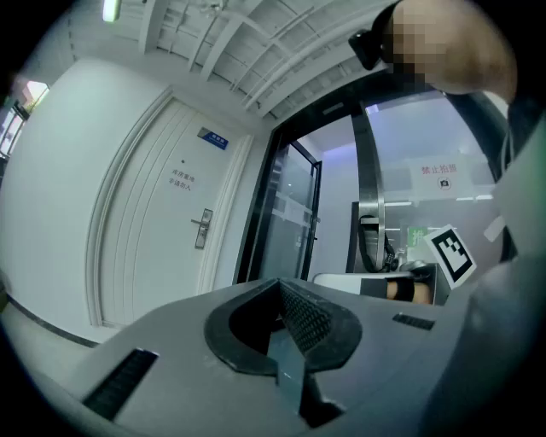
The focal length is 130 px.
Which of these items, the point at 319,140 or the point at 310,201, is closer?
the point at 310,201

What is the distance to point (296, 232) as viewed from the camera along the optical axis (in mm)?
1439

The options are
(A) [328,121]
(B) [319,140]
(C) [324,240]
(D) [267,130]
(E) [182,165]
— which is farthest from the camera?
(B) [319,140]

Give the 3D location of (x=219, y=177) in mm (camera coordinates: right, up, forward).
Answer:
(-502, 352, 1082)

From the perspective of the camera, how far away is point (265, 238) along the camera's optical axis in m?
1.120

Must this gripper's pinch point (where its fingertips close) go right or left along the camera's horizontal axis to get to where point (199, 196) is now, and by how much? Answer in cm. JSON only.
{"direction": "left", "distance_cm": 63.1}

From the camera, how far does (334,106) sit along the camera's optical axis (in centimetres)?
99.8

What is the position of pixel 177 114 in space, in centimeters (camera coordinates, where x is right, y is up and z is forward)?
(-86.1, 89.7, 78.2)

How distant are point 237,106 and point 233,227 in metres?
1.356

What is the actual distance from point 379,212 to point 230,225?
107.3 cm

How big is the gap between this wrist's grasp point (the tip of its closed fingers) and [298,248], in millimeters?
1399

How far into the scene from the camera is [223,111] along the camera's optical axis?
3.449 ft

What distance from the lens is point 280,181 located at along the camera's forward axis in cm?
130.2

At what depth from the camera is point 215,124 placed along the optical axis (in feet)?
3.385

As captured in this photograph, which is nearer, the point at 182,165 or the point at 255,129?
the point at 182,165

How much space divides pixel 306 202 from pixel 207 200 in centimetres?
114.2

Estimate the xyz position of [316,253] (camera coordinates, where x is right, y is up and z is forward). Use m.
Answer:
(1.145, -1.018, 3.454)

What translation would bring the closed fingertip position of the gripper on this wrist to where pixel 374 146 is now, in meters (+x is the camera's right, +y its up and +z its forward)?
(0.610, 0.492, 0.511)

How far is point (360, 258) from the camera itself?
1.893 ft

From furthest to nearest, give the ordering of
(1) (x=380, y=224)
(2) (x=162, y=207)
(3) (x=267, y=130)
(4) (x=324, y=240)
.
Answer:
1. (4) (x=324, y=240)
2. (3) (x=267, y=130)
3. (2) (x=162, y=207)
4. (1) (x=380, y=224)

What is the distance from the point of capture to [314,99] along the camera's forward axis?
115.3 centimetres

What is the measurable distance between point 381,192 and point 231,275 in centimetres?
126.2

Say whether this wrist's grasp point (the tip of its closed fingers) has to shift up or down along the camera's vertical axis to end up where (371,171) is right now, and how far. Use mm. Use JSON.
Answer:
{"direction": "up", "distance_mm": 310}

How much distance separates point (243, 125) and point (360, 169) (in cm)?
125.6

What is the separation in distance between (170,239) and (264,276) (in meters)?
0.839

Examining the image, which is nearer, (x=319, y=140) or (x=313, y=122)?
(x=313, y=122)

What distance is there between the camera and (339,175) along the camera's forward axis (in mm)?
3668
